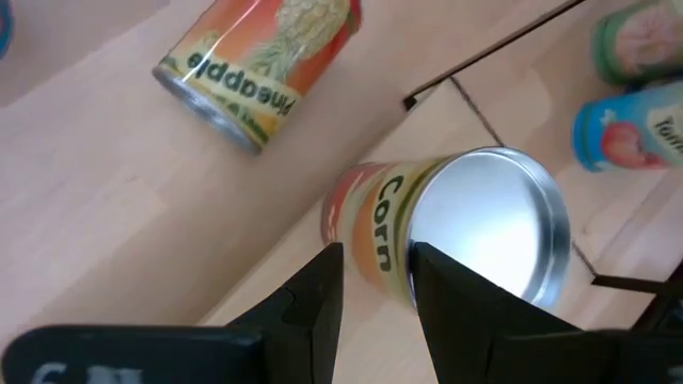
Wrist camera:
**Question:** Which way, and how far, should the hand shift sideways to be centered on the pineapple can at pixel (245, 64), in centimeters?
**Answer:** Left: 5.6 centimeters

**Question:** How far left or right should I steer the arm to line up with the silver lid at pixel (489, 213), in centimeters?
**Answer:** Right: 4.1 centimeters

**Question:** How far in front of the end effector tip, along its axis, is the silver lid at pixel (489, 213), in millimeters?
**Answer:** 15 millimeters

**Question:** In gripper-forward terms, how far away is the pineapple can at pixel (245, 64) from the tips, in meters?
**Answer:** 0.072 meters

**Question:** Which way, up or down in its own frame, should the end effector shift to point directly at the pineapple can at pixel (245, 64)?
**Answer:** Up

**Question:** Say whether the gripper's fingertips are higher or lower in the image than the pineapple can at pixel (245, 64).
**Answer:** Lower

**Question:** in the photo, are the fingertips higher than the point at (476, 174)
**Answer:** No

